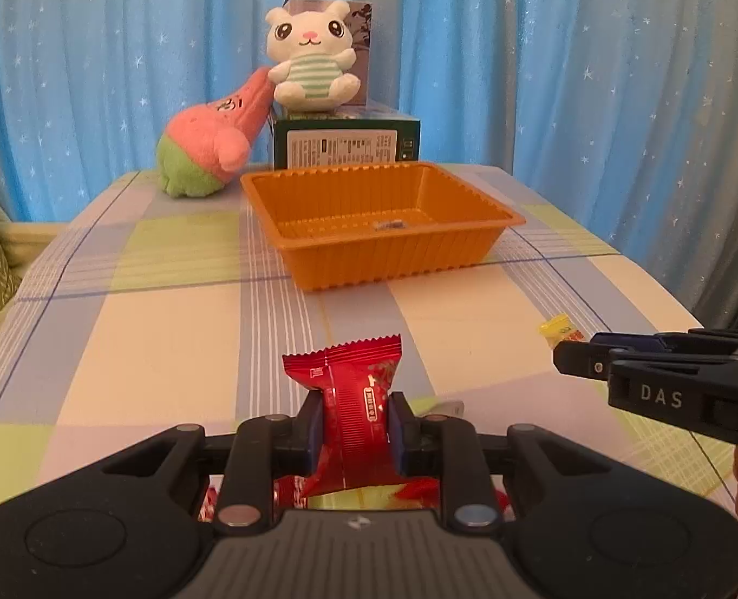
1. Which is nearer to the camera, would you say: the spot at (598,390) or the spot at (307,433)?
spot at (307,433)
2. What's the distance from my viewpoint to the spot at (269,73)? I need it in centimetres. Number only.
48.9
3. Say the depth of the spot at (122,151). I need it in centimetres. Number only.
88.5
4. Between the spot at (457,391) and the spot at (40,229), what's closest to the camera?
spot at (457,391)
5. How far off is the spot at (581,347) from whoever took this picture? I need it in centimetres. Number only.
19.9
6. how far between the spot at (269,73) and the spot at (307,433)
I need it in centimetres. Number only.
53.7
